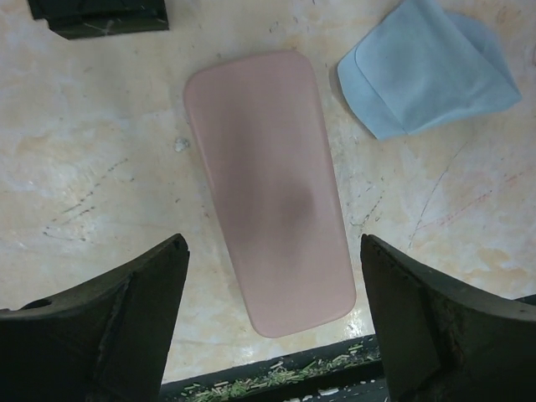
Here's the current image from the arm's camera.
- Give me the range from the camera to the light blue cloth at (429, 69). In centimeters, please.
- 19.3 cm.
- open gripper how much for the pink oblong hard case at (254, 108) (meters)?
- 0.067 m.
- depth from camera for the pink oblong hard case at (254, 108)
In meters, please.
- 0.165 m.
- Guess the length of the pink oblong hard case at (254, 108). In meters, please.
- 0.159 m.
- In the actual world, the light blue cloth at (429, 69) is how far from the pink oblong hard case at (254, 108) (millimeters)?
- 111 mm.
